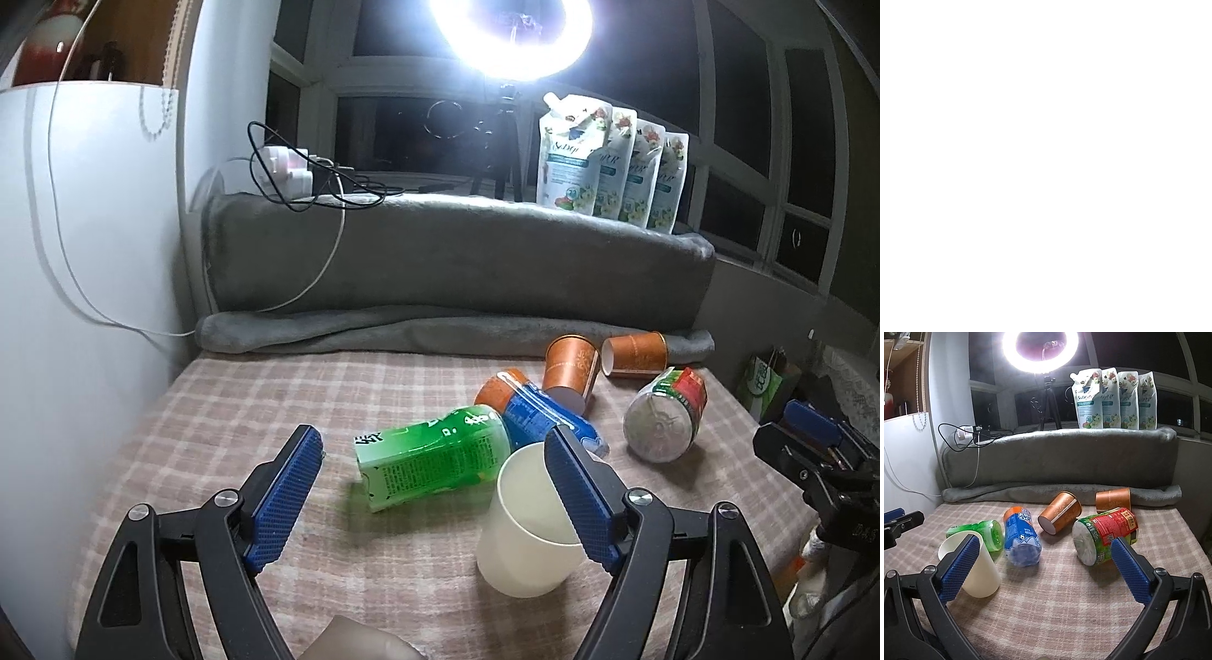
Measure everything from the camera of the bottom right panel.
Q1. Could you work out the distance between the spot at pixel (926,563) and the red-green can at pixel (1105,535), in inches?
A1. The distance is about 15.1 inches.

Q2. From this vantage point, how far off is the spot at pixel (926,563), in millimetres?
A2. Roughly 265 millimetres from the viewpoint.

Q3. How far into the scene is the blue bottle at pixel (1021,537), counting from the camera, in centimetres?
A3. About 25.2 centimetres from the camera.

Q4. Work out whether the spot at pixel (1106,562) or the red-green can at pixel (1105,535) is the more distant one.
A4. The spot at pixel (1106,562), it's more distant.

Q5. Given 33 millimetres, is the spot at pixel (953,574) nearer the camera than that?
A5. No.

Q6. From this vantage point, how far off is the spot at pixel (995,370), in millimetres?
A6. About 920 millimetres from the camera.

